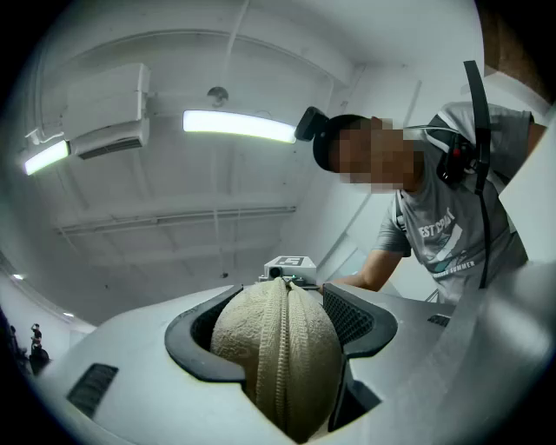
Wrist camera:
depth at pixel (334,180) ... 7.2 feet
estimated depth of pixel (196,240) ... 9.7 feet
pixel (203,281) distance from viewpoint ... 13.7 feet
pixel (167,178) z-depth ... 5.6 feet
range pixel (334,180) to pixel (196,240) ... 11.0 feet
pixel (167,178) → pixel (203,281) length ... 12.8 feet
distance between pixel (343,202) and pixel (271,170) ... 4.7 feet
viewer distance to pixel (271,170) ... 8.0 feet
